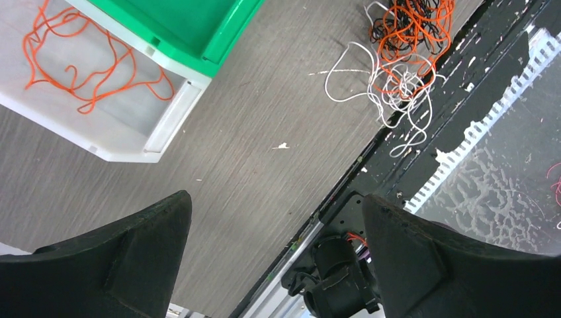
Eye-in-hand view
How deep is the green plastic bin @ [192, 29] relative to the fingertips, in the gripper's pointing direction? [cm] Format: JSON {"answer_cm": 22.9}
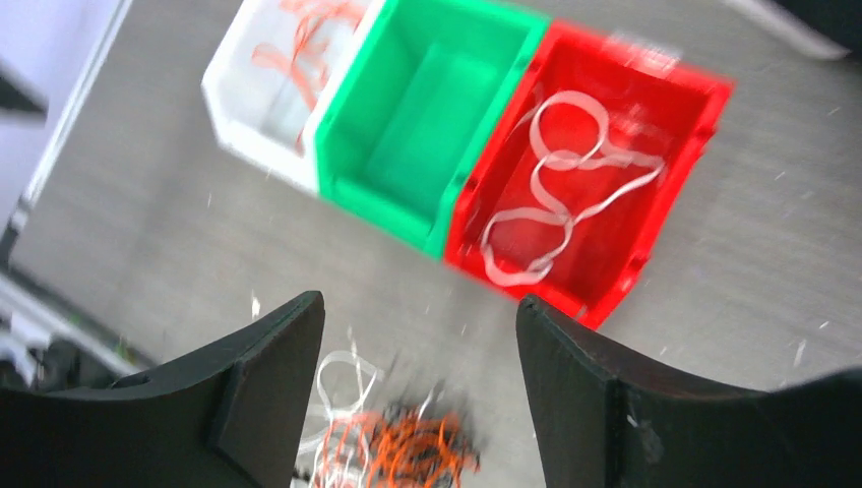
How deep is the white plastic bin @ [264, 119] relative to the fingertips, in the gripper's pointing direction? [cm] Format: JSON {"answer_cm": 29.5}
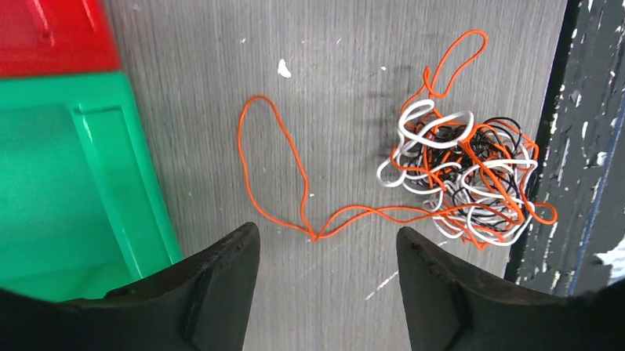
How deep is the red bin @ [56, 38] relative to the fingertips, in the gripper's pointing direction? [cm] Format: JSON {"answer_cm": 5.2}
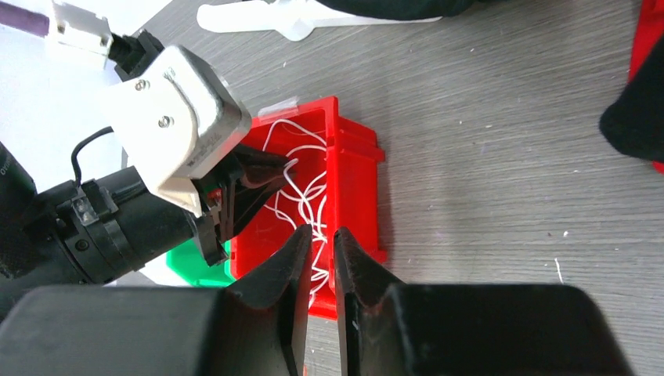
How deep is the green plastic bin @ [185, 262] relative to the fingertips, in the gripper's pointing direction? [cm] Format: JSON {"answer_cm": 10.7}
